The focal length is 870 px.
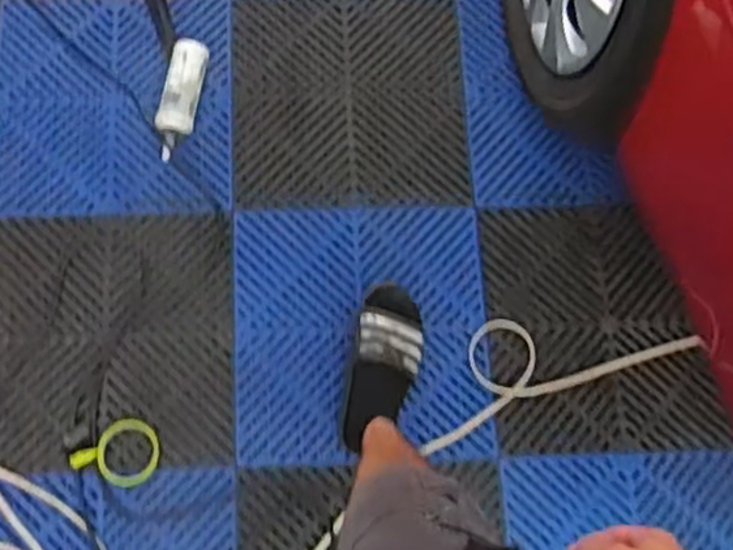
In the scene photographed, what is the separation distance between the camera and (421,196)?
4.636 feet

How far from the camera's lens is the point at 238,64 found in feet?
4.70

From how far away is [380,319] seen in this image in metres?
1.26

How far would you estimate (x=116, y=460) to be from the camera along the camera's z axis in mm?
1275

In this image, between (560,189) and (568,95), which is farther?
(560,189)

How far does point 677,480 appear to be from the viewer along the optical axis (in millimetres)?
1357

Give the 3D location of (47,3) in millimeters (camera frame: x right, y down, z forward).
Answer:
(-546, -465, 1426)

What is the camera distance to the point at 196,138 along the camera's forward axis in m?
1.39

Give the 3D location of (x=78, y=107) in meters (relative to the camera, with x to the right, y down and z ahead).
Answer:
(-0.473, -0.275, 1.386)

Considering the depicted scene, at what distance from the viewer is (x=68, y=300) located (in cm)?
130.6

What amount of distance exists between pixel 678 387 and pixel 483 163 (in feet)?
1.50

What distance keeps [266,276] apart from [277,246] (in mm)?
52

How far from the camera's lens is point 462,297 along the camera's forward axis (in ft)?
4.55

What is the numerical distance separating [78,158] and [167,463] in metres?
0.50

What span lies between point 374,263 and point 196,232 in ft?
0.94

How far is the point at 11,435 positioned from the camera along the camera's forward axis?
50.15 inches

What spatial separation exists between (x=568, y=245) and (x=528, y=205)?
0.09 metres

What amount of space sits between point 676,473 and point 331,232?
63.2 centimetres

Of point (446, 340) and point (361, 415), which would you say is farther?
point (446, 340)

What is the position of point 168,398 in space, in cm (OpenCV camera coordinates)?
(-29.9, 18.6, 130.9)
